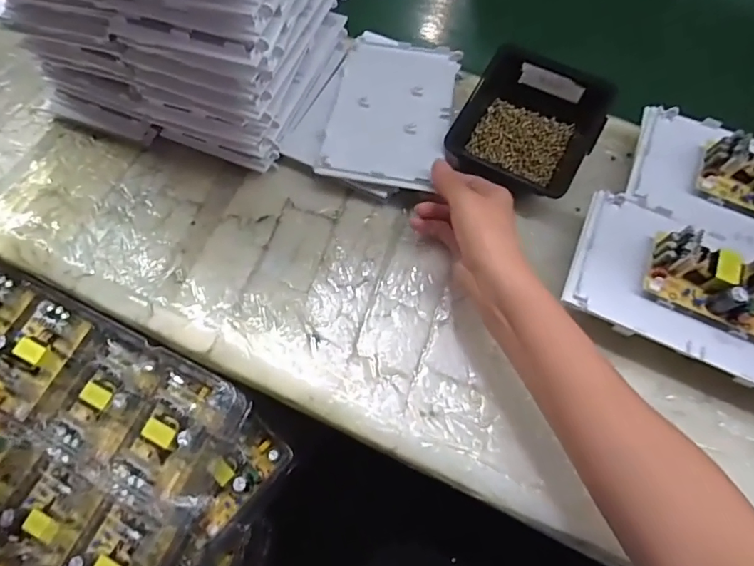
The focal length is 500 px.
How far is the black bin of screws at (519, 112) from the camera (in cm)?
51.2
